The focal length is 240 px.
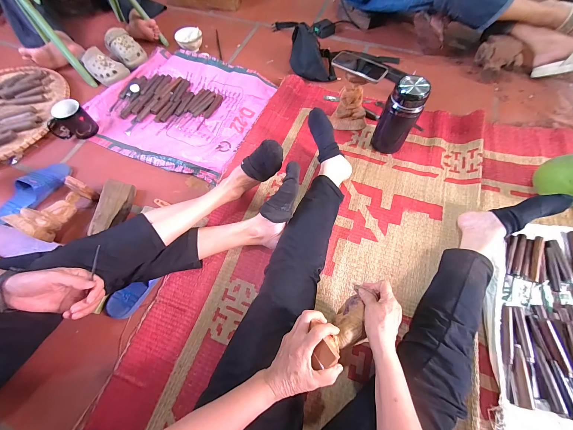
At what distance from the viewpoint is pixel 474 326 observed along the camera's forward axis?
1.535 ft

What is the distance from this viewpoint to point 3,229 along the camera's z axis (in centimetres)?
68.3

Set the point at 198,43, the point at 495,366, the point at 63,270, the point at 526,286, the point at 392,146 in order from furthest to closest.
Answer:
the point at 198,43 > the point at 392,146 > the point at 526,286 > the point at 495,366 > the point at 63,270

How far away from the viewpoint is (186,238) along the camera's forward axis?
582 millimetres

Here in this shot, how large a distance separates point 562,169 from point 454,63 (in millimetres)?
574

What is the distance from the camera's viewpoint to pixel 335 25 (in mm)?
1032

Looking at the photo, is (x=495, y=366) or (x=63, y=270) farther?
(x=495, y=366)

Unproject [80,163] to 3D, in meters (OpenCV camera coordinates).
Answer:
(-0.653, -0.164, 0.769)

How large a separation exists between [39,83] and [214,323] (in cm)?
112.6

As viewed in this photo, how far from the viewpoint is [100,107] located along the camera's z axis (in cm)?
86.5

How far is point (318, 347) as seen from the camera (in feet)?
1.307

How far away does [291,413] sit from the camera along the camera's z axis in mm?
424

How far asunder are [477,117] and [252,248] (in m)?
0.811

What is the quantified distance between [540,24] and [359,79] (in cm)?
67.2

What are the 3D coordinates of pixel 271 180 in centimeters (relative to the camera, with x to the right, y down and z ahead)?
(-4.5, -10.1, 72.2)

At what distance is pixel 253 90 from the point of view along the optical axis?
863 mm

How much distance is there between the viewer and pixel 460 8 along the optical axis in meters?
0.784

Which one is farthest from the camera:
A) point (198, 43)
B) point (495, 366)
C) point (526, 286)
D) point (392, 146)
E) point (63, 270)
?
point (198, 43)

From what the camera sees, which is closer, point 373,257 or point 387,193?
point 373,257

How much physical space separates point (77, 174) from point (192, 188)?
35.3 centimetres

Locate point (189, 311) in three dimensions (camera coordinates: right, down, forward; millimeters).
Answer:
(-228, 229, 573)

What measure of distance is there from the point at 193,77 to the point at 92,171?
19.21 inches

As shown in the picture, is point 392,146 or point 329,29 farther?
point 329,29
